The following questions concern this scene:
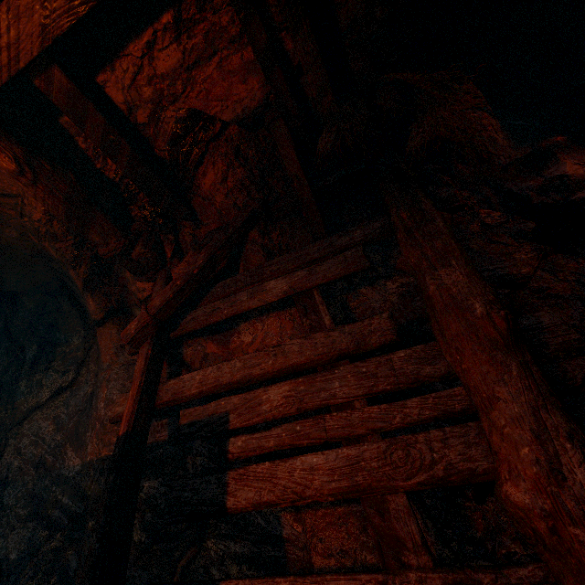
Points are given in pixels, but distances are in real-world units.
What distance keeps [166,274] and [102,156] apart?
1.42 meters

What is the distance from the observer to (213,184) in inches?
121

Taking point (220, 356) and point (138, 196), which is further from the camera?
point (138, 196)

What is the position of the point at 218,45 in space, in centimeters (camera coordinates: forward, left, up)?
(244, 62, 206)

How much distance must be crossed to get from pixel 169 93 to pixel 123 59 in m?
0.40

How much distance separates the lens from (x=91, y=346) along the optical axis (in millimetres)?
4184

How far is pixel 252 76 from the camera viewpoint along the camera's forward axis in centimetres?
264

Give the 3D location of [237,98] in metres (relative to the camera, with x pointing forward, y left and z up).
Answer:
(2.74, 0.52, 1.82)

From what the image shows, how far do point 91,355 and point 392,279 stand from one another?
4.13 meters

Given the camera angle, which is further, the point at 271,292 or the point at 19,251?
the point at 19,251

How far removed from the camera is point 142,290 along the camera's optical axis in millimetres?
3443

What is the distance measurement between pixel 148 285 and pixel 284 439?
250cm

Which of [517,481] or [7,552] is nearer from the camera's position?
[517,481]

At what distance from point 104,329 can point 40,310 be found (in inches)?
79.1

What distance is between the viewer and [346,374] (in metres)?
1.96

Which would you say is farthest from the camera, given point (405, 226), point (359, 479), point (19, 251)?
point (19, 251)

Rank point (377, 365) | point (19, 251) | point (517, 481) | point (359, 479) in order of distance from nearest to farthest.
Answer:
point (517, 481), point (359, 479), point (377, 365), point (19, 251)

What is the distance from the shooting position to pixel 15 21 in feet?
6.57

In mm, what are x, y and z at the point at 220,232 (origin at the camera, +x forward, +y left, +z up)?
(3012, 739, 616)

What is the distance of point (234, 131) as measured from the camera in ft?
9.63

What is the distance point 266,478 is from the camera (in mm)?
1807

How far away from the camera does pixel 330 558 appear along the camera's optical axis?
202cm

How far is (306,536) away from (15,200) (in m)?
4.51
